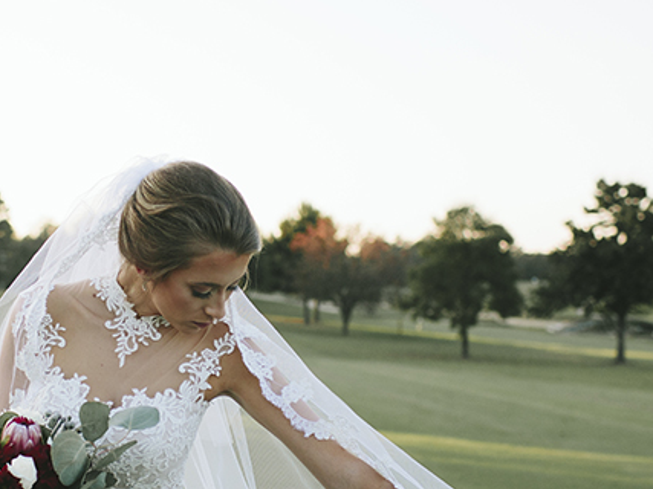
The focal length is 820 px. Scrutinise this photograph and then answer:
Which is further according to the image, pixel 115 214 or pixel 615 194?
pixel 615 194

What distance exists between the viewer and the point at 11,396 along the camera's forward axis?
2564mm

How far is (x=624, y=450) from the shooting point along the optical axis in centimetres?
1268

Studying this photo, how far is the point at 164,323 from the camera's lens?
2.65m

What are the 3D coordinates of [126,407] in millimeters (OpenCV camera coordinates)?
(-601, 490, 2387)

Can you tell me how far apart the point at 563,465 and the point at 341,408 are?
8.88m

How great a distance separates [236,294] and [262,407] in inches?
22.1

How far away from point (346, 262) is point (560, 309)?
40.5ft

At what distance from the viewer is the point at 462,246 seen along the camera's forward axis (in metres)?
39.0

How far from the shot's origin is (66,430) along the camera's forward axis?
208 centimetres

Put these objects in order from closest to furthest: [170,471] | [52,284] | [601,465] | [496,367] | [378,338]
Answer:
[170,471], [52,284], [601,465], [496,367], [378,338]

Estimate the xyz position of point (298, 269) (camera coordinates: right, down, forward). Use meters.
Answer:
(-1.72, 1.53, 48.32)

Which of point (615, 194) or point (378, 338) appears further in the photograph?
point (378, 338)

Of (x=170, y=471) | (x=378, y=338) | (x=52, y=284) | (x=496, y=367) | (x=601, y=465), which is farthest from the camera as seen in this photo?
(x=378, y=338)

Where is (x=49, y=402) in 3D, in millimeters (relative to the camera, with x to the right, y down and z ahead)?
(-822, 471, 2330)

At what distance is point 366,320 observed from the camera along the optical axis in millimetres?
67690

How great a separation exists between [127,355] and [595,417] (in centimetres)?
1500

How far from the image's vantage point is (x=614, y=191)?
37639 millimetres

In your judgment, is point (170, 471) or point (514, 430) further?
point (514, 430)

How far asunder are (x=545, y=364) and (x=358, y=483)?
32.9 meters

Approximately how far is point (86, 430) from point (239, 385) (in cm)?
75

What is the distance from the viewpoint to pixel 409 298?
40.7 meters

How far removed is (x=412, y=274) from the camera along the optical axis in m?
40.0
